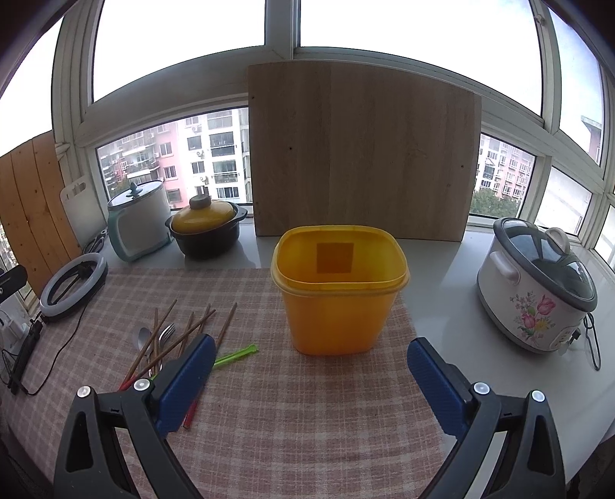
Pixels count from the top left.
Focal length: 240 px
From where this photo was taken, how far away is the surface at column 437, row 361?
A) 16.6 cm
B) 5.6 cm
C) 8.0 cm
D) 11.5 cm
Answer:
C
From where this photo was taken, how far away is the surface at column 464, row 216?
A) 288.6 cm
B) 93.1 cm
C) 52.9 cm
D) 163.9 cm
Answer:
C
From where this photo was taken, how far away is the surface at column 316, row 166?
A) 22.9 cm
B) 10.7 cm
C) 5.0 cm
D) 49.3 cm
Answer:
D
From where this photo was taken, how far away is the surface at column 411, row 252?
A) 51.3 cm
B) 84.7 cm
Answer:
A
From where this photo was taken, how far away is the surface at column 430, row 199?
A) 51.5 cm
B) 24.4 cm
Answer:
A
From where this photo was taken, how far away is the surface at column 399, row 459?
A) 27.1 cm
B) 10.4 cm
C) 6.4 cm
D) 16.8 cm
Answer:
D
